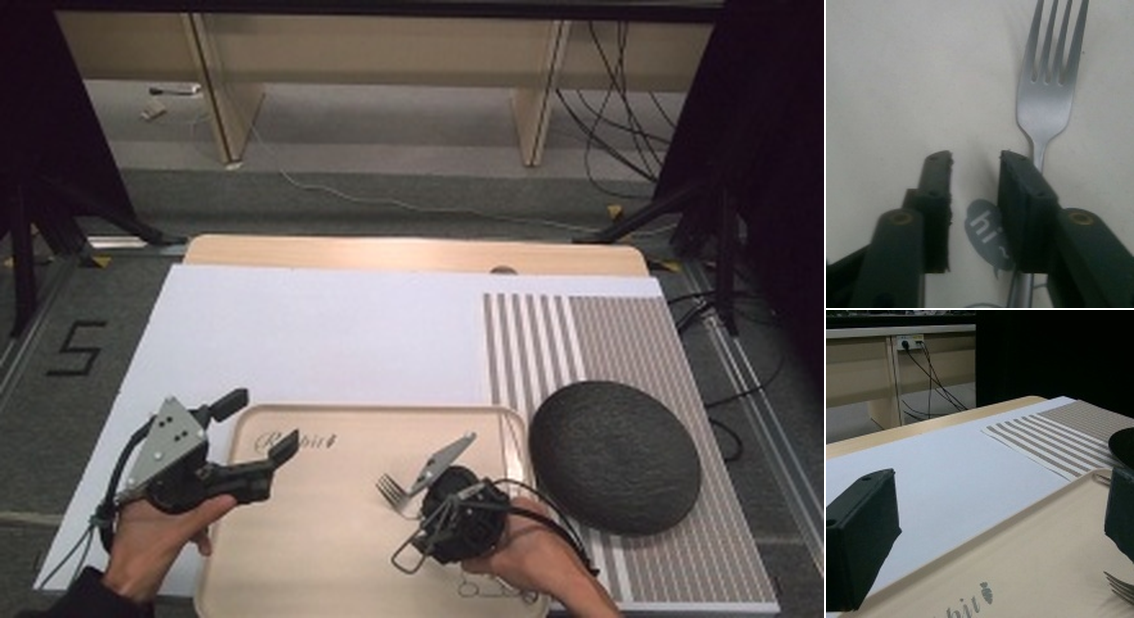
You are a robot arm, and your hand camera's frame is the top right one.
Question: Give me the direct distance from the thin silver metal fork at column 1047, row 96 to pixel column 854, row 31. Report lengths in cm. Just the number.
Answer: 10.4

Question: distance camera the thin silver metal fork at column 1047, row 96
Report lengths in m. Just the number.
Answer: 0.130

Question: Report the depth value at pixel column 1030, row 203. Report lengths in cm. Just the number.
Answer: 7.5

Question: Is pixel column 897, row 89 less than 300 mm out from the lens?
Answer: Yes

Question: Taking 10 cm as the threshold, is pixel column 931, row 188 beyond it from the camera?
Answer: No

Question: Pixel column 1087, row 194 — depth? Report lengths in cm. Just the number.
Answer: 12.4

